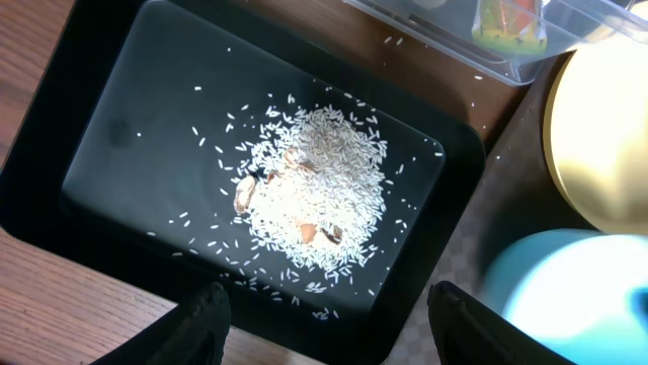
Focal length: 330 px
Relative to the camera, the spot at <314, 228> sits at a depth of 9.7in.
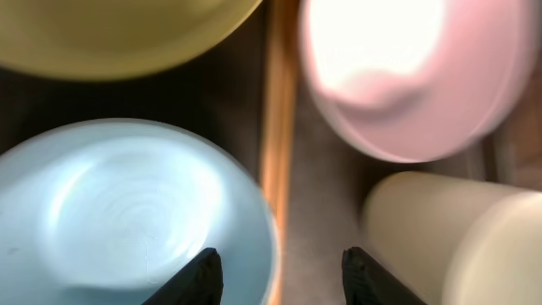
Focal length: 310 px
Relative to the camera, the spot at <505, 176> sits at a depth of 9.0in.
